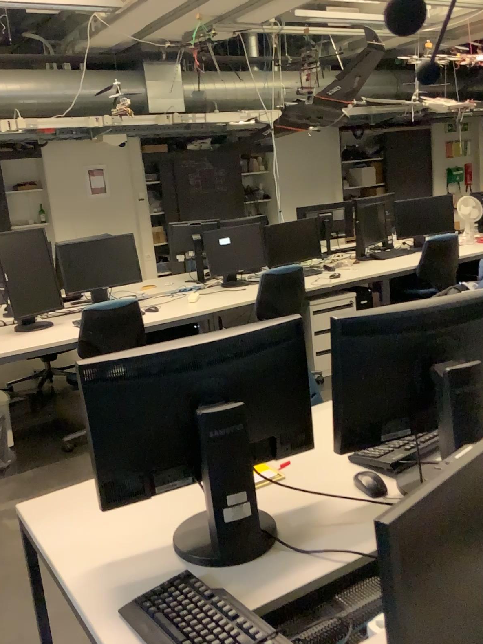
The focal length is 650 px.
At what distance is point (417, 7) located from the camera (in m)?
0.72

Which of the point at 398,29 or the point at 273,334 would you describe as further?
the point at 273,334

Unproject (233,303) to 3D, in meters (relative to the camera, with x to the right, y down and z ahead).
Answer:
(-0.06, -0.13, 4.64)

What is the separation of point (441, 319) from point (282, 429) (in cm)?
49

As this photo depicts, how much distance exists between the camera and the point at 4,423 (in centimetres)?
384

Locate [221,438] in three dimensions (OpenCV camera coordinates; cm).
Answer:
(-4, 25, 141)

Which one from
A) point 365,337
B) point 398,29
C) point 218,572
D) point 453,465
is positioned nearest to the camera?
point 398,29

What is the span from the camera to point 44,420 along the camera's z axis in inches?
168

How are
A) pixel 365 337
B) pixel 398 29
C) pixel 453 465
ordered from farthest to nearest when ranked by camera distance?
1. pixel 365 337
2. pixel 453 465
3. pixel 398 29

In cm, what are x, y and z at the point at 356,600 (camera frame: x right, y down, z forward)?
(24, 58, 138)

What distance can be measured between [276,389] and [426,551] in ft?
2.38

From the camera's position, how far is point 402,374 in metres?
1.61

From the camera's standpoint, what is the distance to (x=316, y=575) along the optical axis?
1.38 metres

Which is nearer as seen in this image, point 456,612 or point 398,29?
point 398,29

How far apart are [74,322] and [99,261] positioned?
61cm

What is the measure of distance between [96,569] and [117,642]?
0.23m

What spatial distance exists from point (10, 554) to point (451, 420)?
214cm

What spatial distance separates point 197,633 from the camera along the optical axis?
1195mm

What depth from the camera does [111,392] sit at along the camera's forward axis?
4.64 feet

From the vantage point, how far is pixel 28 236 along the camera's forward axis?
417 cm

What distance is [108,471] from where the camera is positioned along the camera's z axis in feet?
4.81

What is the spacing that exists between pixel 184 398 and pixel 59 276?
10.5 ft
